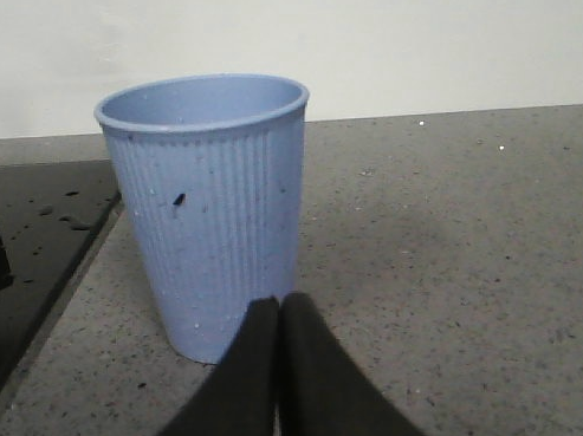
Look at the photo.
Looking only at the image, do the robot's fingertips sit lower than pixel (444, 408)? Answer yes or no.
no
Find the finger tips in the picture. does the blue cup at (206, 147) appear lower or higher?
higher
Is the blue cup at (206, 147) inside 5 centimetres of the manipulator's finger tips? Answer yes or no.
no
